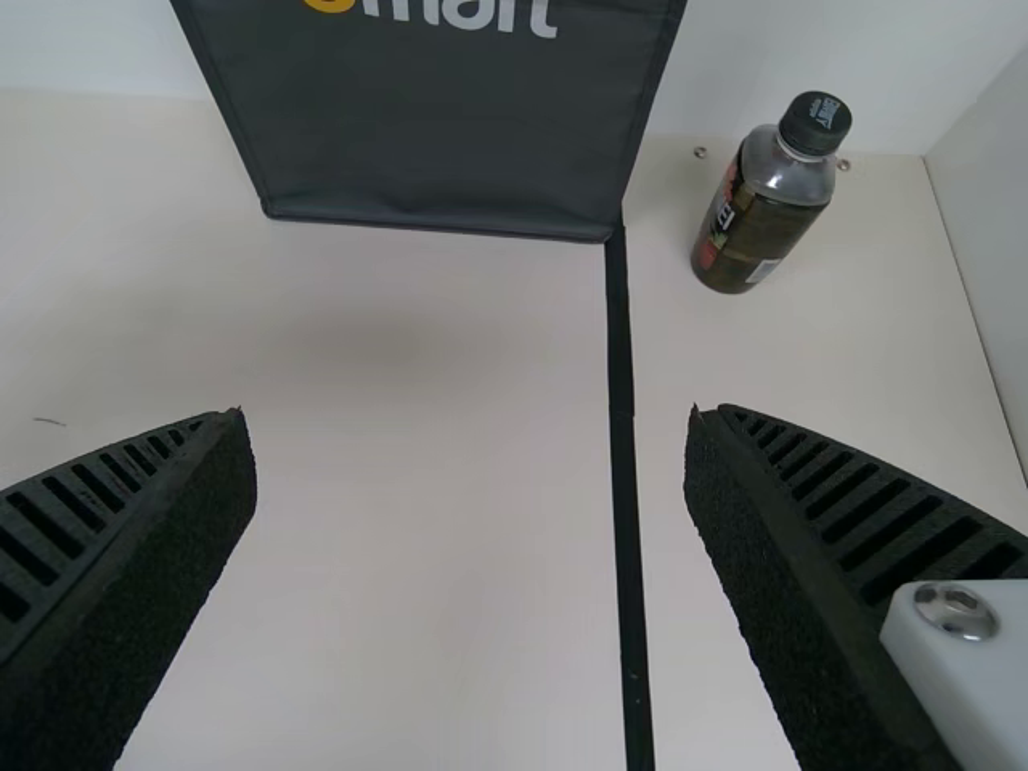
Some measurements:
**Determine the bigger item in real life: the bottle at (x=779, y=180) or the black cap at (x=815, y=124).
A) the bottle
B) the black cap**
A

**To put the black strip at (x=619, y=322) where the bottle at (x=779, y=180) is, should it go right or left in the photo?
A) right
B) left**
A

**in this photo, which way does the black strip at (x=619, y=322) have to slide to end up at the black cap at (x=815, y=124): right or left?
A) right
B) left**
A

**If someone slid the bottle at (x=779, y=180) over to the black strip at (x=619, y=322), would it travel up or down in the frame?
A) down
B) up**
A

